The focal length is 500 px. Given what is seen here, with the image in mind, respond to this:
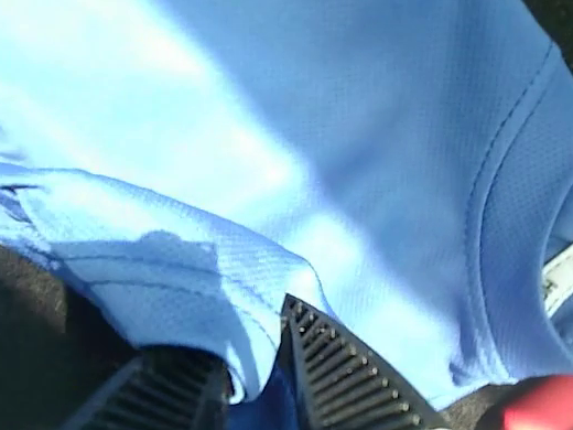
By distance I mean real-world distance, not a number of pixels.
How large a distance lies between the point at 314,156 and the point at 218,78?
0.03 metres

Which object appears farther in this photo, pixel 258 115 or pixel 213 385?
pixel 258 115

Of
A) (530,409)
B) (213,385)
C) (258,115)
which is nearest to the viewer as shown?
(213,385)

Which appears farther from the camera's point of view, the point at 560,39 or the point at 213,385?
the point at 560,39

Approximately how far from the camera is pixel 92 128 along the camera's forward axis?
4.94 inches

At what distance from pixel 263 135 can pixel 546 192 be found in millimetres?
78

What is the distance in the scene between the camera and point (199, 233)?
118mm

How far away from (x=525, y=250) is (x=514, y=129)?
34 mm

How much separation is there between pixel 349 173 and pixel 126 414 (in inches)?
3.30

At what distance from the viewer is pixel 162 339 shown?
103 mm

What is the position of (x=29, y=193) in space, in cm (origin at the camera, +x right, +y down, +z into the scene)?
(-6.0, -0.5, 11.7)

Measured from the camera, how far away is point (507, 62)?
0.14 metres

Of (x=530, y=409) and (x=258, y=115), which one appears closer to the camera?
(x=258, y=115)

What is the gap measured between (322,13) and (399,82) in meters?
0.03

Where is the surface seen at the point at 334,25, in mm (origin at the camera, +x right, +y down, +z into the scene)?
(12, -49, 131)

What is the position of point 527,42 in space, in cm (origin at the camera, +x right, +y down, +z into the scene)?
(6.5, -4.6, 13.7)

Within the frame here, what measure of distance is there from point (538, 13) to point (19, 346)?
0.599 feet

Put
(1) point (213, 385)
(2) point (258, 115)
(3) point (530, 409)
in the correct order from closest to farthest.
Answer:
(1) point (213, 385), (2) point (258, 115), (3) point (530, 409)

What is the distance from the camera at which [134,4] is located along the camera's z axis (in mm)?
122

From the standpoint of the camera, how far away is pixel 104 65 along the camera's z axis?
0.12m

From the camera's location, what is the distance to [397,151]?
5.58 inches

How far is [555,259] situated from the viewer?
14.6cm

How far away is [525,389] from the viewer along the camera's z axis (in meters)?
0.18
